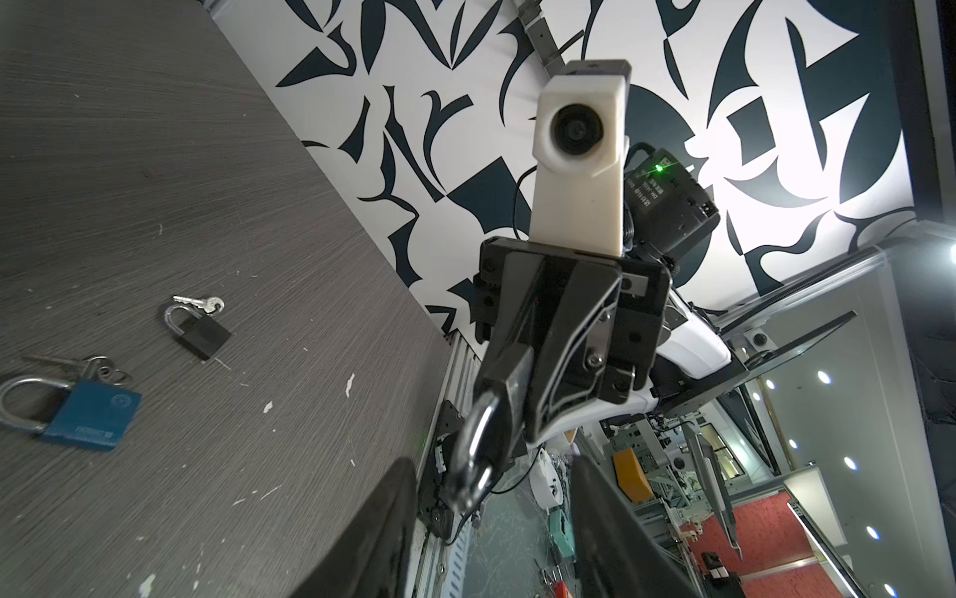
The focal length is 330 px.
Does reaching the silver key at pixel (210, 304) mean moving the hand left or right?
For alignment with the silver key at pixel (210, 304), the direction of travel is left.

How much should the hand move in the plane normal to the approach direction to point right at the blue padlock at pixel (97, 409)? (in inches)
The in-plane displacement from the gripper axis to the blue padlock at pixel (97, 409) amounts to 10.2 in to the left and 3.2 in down.

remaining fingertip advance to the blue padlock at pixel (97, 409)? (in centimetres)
The approach depth from the fingertips to the blue padlock at pixel (97, 409) is about 10.6 cm.

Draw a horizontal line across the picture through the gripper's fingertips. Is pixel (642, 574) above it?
Nope.

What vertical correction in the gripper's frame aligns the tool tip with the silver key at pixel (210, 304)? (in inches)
The TCP, moving up or down in the gripper's frame to center on the silver key at pixel (210, 304), needs to go 2.9 in down.

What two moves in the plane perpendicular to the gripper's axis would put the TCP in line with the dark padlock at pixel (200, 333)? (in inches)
To line the gripper up with the dark padlock at pixel (200, 333) in its own frame, it should move 10.2 in to the left and 3.3 in down.

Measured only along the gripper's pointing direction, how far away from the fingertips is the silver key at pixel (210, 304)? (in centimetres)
Measured along the approach axis, the fingertips are short of the silver key at pixel (210, 304) by 22.7 cm.

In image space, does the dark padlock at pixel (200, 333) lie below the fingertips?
Nope.

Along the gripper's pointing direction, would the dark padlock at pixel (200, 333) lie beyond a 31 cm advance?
Nope.

